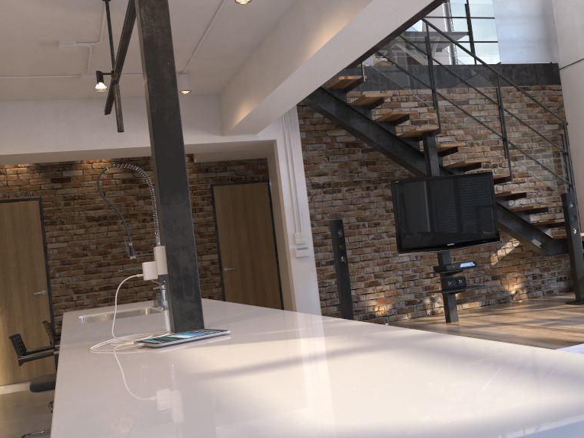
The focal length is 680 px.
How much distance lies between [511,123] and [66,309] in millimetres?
5572

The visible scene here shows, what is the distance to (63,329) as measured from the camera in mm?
3099

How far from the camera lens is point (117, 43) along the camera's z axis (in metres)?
5.23

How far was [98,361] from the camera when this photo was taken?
5.90 feet

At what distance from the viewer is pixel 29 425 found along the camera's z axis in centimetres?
554

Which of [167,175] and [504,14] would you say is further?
[504,14]

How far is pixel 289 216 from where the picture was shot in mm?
7344

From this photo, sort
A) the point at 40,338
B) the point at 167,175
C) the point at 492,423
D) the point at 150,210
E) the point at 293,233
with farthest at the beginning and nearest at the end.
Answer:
the point at 150,210
the point at 40,338
the point at 293,233
the point at 167,175
the point at 492,423

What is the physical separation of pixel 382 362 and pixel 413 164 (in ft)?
20.5

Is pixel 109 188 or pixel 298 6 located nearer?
pixel 298 6

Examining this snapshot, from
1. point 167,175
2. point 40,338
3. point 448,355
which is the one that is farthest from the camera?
point 40,338

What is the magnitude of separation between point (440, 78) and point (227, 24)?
2.77 meters

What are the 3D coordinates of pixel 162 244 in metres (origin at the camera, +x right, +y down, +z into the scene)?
(-0.44, 0.09, 2.34)

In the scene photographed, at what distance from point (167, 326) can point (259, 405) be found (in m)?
1.59

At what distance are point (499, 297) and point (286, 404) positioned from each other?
754 cm

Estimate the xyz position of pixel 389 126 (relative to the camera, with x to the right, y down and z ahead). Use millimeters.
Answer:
(1048, -994, 7205)

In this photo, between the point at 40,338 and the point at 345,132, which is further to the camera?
the point at 40,338

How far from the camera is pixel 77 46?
522cm

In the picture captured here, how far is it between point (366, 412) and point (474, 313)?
690cm

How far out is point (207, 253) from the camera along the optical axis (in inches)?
347

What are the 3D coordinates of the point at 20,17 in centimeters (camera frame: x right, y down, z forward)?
(-178, -132, 454)

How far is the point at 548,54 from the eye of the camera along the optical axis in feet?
28.0

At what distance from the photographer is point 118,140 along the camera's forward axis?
685 cm
